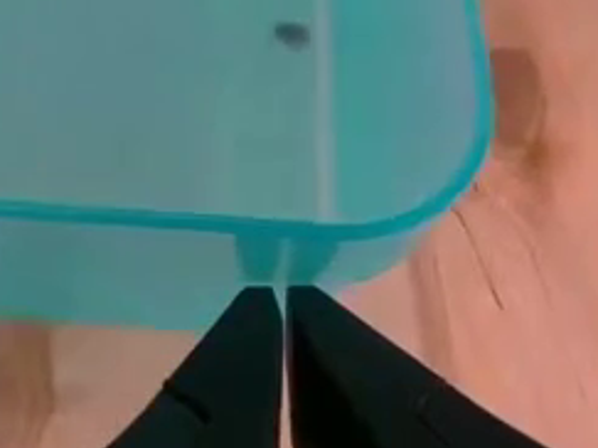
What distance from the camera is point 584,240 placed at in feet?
0.55

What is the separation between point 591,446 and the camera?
0.15 meters

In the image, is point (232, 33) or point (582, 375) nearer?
point (582, 375)

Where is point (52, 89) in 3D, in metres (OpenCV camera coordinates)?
(-0.053, -0.029, 0.166)

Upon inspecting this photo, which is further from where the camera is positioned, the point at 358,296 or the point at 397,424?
the point at 358,296

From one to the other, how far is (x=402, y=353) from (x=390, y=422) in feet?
0.05

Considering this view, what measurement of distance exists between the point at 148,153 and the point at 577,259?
0.291 ft

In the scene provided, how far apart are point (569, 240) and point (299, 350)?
0.322 ft

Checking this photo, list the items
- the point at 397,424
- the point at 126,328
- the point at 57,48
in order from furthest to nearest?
the point at 57,48 > the point at 126,328 > the point at 397,424

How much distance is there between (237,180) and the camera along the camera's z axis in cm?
16.3

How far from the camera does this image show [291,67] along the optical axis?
6.94 inches

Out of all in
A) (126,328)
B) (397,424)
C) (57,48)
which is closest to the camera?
(397,424)

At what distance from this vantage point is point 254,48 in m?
0.18

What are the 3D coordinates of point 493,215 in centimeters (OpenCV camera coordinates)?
(3.9, -0.2, 16.8)

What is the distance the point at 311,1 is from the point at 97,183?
0.07 meters

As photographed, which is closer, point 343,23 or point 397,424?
point 397,424

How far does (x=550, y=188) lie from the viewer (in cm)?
17.3

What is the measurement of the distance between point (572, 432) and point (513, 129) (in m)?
0.06

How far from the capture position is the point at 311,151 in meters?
0.17

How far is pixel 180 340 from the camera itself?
0.491 feet

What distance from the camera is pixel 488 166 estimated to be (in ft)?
0.57

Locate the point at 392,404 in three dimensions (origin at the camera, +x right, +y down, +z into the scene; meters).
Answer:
(0.008, 0.016, 0.073)
